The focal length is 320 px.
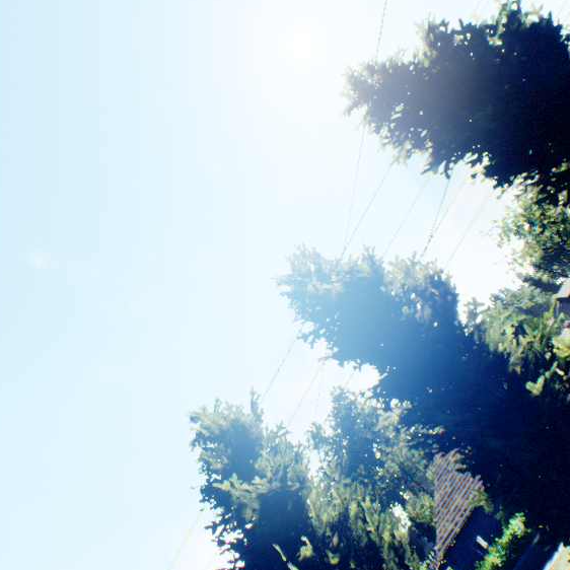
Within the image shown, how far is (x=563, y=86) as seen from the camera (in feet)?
19.6

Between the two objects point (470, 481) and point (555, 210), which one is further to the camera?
point (470, 481)

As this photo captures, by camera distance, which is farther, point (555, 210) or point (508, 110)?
point (555, 210)

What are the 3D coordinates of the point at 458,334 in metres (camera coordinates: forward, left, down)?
(6.71, -3.55, 1.01)

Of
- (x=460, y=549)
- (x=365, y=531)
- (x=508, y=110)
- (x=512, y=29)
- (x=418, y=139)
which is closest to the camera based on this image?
(x=512, y=29)

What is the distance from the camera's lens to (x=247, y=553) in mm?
7864

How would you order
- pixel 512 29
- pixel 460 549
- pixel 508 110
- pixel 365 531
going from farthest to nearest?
pixel 460 549
pixel 365 531
pixel 508 110
pixel 512 29

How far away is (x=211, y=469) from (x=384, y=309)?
6386mm

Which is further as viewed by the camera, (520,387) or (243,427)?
(243,427)

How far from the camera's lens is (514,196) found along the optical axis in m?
8.31

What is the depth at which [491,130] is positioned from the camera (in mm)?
7136

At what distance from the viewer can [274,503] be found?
7.83m

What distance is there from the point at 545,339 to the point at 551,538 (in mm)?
3007

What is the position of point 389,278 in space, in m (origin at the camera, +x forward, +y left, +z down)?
(7.69, -2.47, -0.15)

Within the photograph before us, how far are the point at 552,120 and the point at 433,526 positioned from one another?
56659 millimetres

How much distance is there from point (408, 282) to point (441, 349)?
56.4 inches

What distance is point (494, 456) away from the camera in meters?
5.82

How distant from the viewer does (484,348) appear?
6.11 meters

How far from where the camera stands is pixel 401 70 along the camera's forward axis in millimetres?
8182

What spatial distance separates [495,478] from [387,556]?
9.54 ft

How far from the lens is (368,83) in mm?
9367

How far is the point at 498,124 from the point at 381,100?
10.7 ft

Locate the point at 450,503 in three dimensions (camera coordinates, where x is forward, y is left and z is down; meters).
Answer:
(23.86, -12.05, 15.93)
